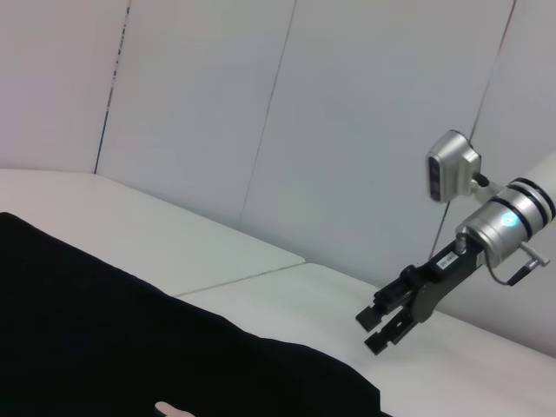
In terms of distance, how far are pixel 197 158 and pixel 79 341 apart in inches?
23.89

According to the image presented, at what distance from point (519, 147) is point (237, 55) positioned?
505 millimetres

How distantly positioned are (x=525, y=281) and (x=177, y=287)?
1.698ft

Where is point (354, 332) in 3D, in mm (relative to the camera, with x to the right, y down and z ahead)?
(102, 149, 653)

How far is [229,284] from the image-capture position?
69.9 cm

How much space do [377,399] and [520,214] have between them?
244 mm

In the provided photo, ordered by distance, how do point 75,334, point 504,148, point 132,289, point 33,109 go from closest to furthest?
point 75,334 → point 132,289 → point 504,148 → point 33,109

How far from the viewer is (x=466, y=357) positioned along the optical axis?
671 mm

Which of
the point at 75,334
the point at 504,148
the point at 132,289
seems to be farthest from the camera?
the point at 504,148

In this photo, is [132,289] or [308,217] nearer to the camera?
[132,289]

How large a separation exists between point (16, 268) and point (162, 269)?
0.574 feet

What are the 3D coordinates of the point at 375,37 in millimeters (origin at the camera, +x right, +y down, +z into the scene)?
(169, -283, 866)

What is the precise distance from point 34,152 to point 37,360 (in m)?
0.692

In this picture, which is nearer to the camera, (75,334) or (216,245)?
(75,334)

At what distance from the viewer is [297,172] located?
940 millimetres

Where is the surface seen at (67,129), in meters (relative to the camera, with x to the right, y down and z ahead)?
(-0.402, -0.161, 1.050)

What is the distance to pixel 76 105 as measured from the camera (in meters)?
1.046

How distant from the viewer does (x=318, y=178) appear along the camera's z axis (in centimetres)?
92.4

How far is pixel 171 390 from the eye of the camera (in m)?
0.423

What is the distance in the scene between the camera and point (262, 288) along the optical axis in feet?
2.355

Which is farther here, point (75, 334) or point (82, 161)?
point (82, 161)

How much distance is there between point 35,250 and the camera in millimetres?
628

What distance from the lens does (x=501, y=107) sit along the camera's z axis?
795mm
